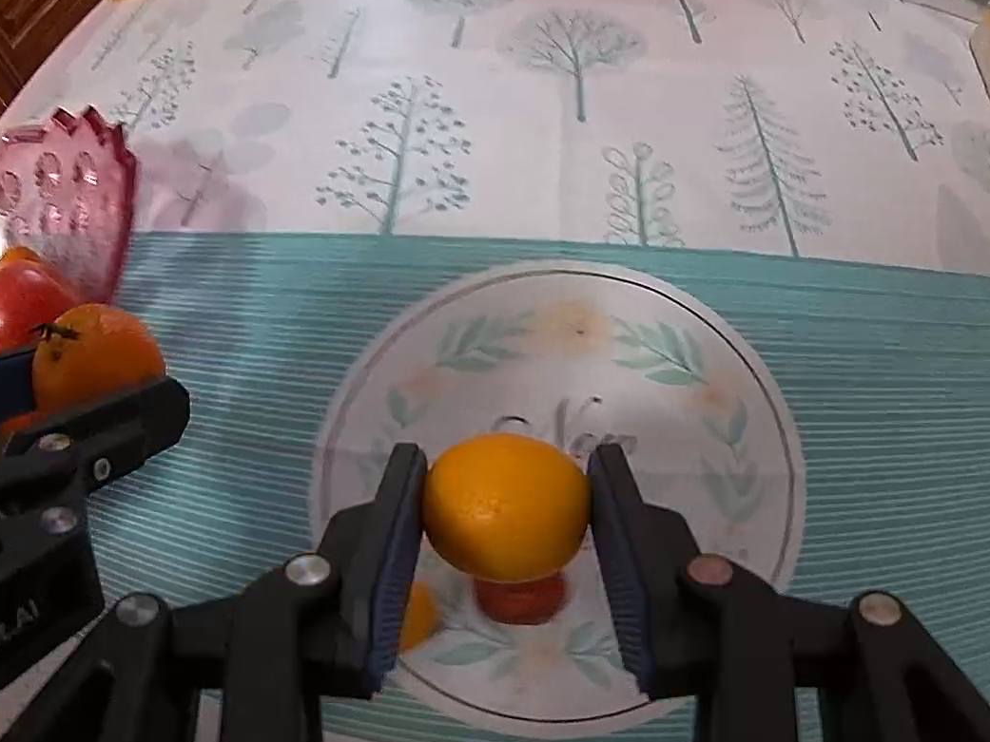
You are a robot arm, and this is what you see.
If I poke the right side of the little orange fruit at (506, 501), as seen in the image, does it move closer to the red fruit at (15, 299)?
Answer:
yes
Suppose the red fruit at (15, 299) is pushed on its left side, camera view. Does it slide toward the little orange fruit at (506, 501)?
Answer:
yes
